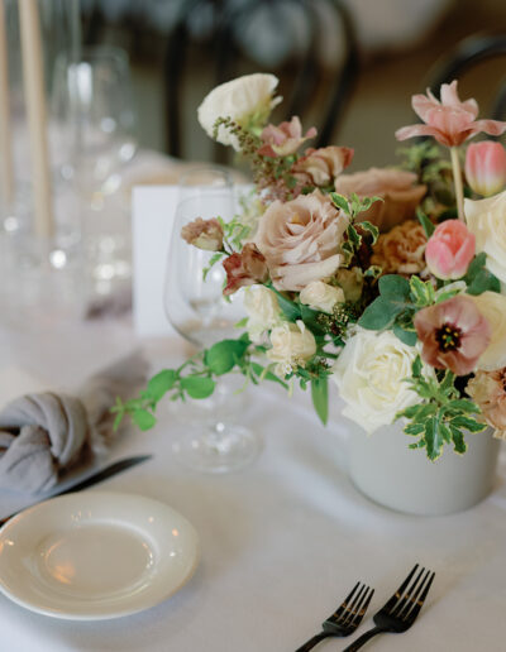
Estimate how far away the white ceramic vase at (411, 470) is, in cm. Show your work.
Edge pixels: (348, 464), (496, 476)
Actual size ≈ 15.9 cm
Apparent size = sqrt((496 - 348)^2 + (476 - 464)^2) = 148 px
Focal length ≈ 770 px
Distance = focal length * actual size / apparent size = 770 * 15.9 / 148 = 82.7 cm
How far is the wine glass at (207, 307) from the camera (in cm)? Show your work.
Edge pixels: (199, 169), (217, 472)
Actual size ≈ 36.4 cm
Apparent size = sqrt((217 - 199)^2 + (472 - 169)^2) = 304 px
Distance = focal length * actual size / apparent size = 770 * 36.4 / 304 = 92.2 cm
